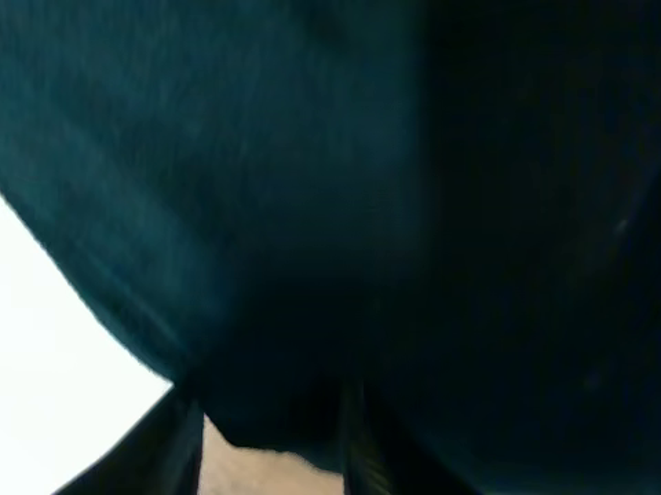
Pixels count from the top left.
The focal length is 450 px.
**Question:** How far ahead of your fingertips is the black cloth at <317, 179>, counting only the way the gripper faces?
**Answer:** Close to 0.7in.

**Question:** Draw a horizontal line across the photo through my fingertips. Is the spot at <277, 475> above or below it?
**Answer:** The spot at <277, 475> appears below the fingertips in the photo.

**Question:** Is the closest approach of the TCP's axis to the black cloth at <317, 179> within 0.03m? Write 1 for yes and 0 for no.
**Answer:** 0

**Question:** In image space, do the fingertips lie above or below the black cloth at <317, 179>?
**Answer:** The fingertips appear below the black cloth at <317, 179> in the picture.

